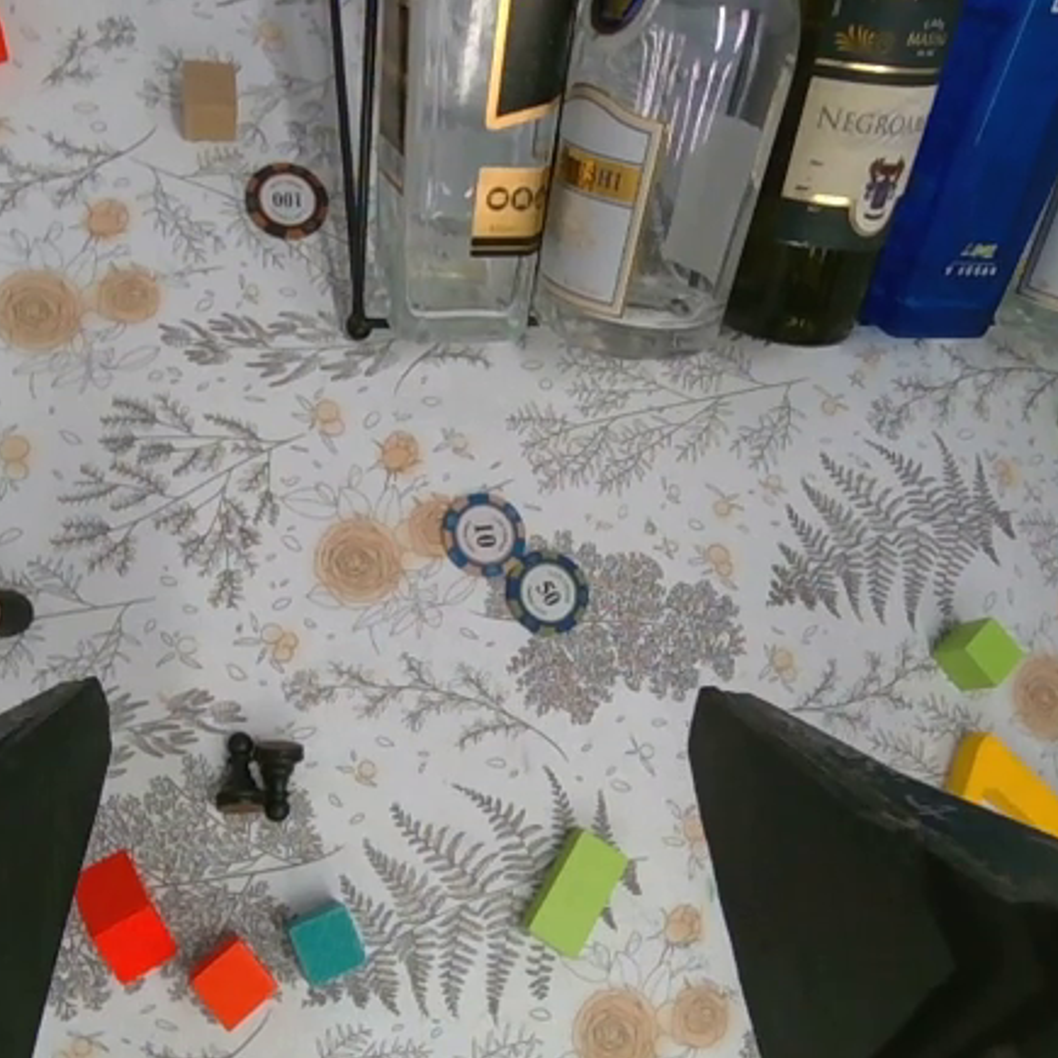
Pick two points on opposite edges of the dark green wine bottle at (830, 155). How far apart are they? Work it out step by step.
Physical size ≈ 6.0 cm
Endpoints: (775, 143), (908, 174)
Size in the image = √((908 - 775)² + (174 - 143)²) = 137 px
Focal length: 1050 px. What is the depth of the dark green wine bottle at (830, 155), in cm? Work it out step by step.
Distance = focal length · physical size / size in the image = 1050 · 6.0 / 137 = 46.0 cm
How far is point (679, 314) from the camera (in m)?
0.460
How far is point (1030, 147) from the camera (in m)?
0.473
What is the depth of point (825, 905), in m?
0.106
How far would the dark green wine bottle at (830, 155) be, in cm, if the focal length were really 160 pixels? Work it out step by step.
Distance = focal length · physical size / size in the image = 160 · 6.0 / 137 = 7.0 cm
